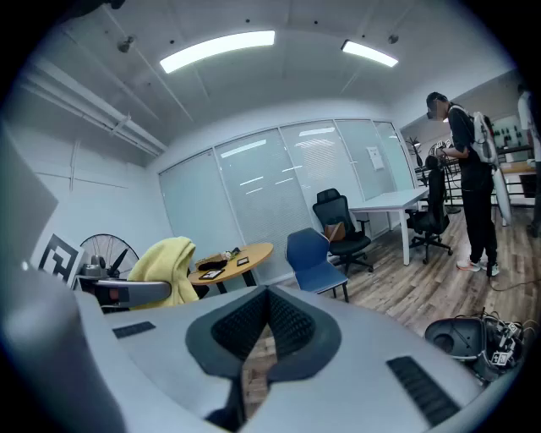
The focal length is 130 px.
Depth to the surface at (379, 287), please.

0.97 meters

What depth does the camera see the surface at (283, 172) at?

1.76 meters

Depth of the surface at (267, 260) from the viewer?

1.82 meters

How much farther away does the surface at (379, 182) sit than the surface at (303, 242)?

0.70 meters

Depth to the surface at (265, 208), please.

1.77 meters

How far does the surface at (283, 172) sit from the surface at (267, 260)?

1.29 meters

